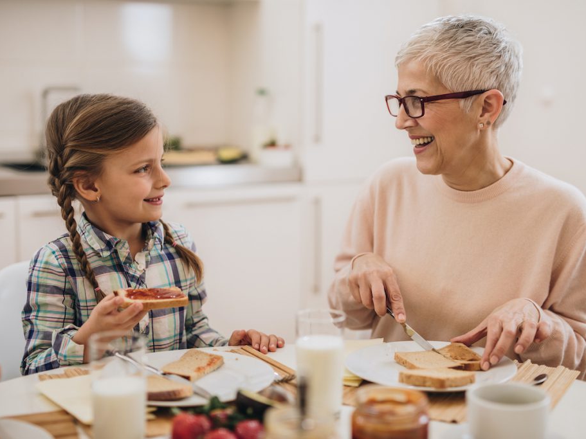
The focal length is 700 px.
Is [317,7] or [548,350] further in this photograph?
[317,7]

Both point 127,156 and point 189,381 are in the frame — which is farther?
point 127,156

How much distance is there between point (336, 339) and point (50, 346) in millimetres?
601

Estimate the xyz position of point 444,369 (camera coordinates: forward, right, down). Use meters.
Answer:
(1.18, 0.26, 0.25)

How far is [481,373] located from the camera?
1189 millimetres

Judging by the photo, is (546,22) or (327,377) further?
(546,22)

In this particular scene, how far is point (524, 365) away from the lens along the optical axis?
1249 mm

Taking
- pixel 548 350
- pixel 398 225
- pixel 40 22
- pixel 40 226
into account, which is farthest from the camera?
pixel 40 22

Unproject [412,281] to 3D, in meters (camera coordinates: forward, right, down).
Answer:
(1.64, 0.28, 0.15)

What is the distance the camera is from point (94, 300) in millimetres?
1444

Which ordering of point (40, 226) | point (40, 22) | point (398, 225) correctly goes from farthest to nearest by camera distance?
point (40, 22)
point (40, 226)
point (398, 225)

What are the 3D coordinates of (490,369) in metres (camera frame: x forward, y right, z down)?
(1.21, 0.34, 0.26)

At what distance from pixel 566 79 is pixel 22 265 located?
201 centimetres

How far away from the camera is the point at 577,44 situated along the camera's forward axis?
253 cm

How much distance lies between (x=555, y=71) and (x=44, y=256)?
2.02 metres

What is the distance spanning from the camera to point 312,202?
301 centimetres

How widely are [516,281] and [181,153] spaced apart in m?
1.89

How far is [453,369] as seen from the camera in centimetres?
120

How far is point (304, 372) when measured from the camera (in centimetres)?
98

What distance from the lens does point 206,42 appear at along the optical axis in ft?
11.2

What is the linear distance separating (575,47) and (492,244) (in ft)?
4.31

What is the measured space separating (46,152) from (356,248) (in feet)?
2.56

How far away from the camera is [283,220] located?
2968 mm
